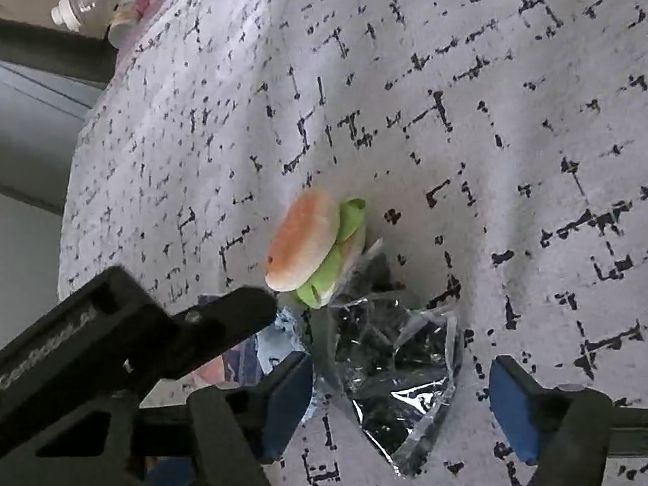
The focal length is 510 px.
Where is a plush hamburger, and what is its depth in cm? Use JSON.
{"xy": [318, 242], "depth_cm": 19.2}
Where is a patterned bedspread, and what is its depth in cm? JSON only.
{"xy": [625, 112], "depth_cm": 17.3}
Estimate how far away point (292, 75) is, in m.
0.302
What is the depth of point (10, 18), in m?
0.625
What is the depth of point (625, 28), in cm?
17.9
